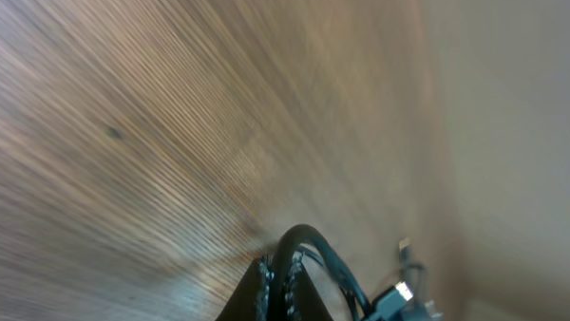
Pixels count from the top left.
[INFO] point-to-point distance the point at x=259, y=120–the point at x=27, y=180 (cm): 13.1
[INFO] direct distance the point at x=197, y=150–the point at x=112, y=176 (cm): 4.8
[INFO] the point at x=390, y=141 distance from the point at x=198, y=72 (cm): 26.7
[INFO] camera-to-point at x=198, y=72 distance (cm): 17.3
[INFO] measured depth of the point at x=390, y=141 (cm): 37.2
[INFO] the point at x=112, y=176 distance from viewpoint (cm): 14.7
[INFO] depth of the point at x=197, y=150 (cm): 18.0
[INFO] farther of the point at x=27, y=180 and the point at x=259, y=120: point at x=259, y=120
